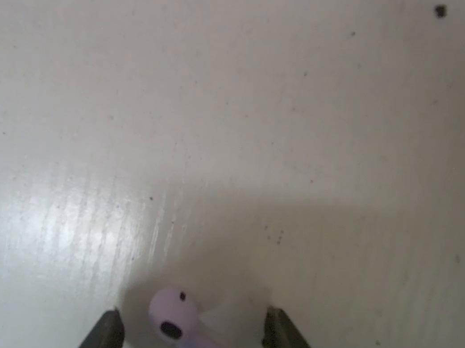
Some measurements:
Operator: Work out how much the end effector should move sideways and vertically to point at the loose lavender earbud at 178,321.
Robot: 0.3 cm left, 0.2 cm up.
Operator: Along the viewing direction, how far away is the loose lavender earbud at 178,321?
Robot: 9.4 cm.
